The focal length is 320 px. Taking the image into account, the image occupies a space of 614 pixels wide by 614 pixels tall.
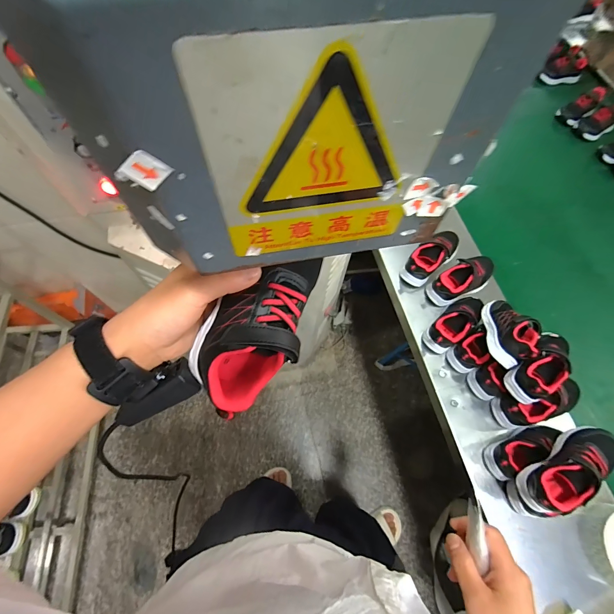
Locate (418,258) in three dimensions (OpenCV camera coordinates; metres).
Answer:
(0.247, -0.108, 0.721)

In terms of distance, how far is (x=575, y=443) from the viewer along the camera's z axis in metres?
0.50

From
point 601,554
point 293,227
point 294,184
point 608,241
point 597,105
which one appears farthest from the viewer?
point 597,105

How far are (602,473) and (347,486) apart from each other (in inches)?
33.50

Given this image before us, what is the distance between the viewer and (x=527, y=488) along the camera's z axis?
498 millimetres

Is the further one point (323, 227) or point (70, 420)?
point (70, 420)

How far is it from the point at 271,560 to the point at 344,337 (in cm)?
109.9

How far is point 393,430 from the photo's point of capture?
132.4 centimetres

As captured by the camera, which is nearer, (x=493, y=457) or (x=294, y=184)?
(x=294, y=184)

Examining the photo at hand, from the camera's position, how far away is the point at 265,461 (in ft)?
3.97

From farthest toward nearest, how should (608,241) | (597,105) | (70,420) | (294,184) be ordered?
(597,105) > (608,241) > (70,420) > (294,184)

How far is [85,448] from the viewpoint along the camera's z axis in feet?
3.68

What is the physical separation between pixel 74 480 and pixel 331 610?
4.449ft

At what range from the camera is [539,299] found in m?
0.80

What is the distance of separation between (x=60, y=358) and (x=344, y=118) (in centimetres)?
24.4

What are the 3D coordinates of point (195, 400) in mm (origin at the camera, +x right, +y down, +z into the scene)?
(-442, 371, 1279)

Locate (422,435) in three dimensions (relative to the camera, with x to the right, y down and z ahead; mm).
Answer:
(451, 503, 1268)

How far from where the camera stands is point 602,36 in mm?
1358

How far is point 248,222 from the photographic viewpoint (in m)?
0.12

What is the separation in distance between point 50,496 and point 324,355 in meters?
1.06

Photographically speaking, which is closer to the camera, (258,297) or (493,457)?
(258,297)

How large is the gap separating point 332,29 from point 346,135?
30 millimetres

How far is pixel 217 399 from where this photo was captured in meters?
0.26
